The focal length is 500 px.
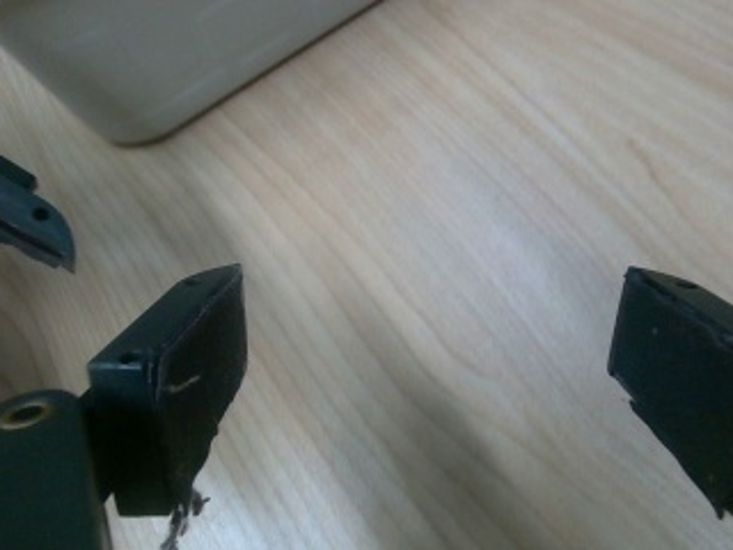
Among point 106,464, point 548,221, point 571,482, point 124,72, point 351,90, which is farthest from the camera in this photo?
point 351,90

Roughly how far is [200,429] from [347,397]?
0.08m

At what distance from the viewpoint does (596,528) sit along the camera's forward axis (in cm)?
12.4

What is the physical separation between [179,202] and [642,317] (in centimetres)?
16.9

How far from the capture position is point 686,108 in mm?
177

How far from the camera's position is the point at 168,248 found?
0.619ft

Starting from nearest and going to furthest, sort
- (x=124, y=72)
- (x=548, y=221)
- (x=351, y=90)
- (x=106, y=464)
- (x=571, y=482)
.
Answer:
1. (x=106, y=464)
2. (x=571, y=482)
3. (x=548, y=221)
4. (x=124, y=72)
5. (x=351, y=90)

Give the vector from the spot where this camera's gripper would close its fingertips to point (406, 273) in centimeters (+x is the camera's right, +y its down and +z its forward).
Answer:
(0.2, -0.7, 5.4)

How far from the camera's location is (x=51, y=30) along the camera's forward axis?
163mm

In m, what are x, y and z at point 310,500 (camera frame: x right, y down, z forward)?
(-0.016, 0.063, 0.139)

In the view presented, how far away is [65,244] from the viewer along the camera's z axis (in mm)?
121

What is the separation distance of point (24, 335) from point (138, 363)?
152 mm

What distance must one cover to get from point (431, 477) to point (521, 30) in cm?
18.2

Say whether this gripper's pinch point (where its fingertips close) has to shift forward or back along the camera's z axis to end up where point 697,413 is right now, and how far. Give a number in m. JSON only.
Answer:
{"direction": "back", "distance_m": 0.038}

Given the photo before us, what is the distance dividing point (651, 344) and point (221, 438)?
12.1cm

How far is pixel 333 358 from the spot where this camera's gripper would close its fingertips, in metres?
0.05

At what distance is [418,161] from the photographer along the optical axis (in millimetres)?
186

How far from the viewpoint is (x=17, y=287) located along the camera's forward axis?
0.19m

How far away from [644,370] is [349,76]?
6.80 inches

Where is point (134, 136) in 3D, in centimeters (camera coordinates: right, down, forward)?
(-9.8, -5.8, 21.1)

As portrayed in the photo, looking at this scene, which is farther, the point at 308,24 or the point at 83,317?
the point at 308,24

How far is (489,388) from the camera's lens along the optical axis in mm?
145

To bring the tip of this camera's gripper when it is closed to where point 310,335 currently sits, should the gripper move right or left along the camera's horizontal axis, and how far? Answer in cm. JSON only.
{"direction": "left", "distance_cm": 3.0}

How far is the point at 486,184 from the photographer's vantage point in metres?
0.18

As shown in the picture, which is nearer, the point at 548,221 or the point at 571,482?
the point at 571,482

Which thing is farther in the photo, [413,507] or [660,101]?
[660,101]

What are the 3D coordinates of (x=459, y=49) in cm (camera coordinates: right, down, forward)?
(4.0, -9.6, 21.0)
